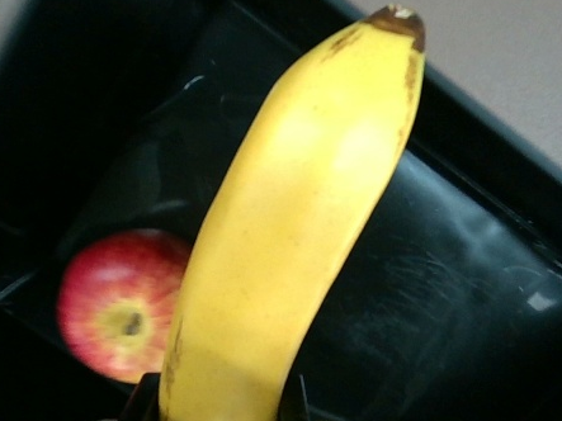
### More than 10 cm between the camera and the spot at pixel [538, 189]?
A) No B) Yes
B

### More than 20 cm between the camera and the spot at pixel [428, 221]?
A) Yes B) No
A

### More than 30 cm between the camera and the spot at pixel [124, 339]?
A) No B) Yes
A

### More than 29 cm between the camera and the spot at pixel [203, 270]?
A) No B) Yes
A

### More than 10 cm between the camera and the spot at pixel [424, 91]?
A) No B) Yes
B

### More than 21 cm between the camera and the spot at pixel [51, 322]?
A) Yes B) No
A

